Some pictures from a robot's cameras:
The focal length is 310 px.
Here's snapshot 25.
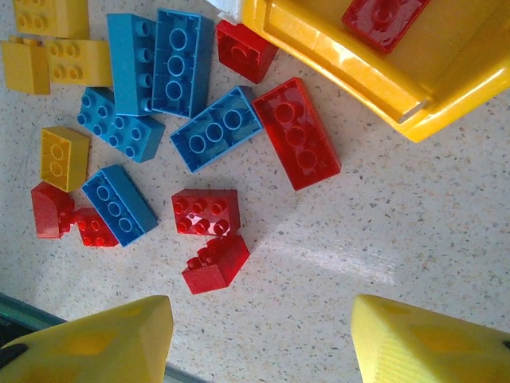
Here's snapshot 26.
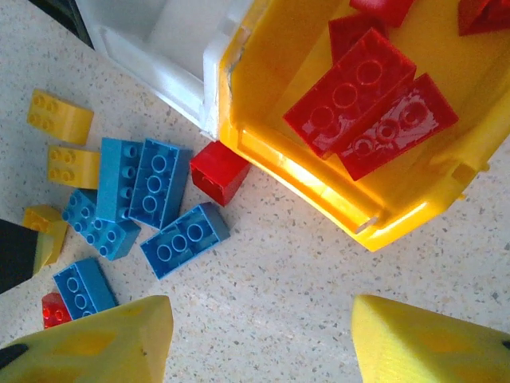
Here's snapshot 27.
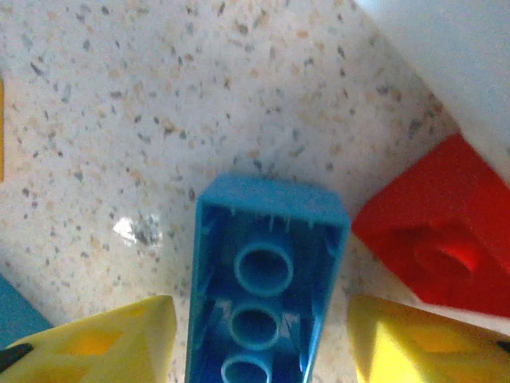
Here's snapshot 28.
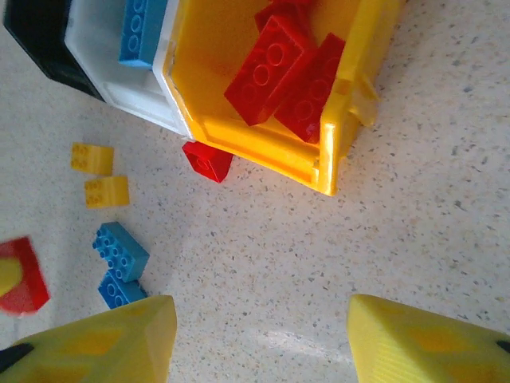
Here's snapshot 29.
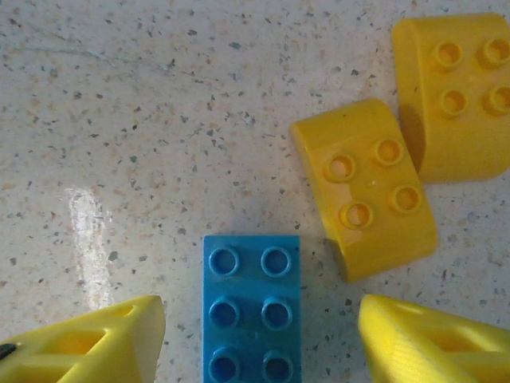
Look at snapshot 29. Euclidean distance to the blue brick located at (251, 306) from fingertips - 0.2 in
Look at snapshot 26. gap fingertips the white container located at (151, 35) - 9.2 in
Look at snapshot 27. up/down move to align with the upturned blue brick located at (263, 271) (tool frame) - up by 0.8 in
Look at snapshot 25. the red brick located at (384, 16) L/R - right
